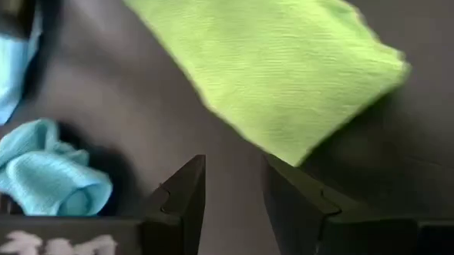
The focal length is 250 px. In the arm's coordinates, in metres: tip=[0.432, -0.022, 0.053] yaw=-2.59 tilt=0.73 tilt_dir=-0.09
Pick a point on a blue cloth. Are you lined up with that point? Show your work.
Blue cloth: pixel (2, 53)
Going straight down, the gripper lands at: (276, 156)
Offset right in the image ≈ -0.358 m
Offset up in the image ≈ 0.123 m
Image right, in the arm's axes = (cos(yaw), sin(yaw)) = (cos(-2.59), sin(-2.59)) = (-0.852, -0.524)
Image up, in the arm's axes = (-sin(yaw), cos(yaw)) = (0.524, -0.852)
Move = offset right * image right + offset up * image up = -0.358 * (-0.852, -0.524) + 0.123 * (0.524, -0.852) = (0.369, 0.083) m
Goal = tip + move = (0.432, -0.022) + (0.369, 0.083) = (0.801, 0.061) m
Distance to move = sqrt(0.369^2 + 0.083^2) = 0.378 m
Lined up (within 0.02 m)? 0.378 >= 0.02, so no
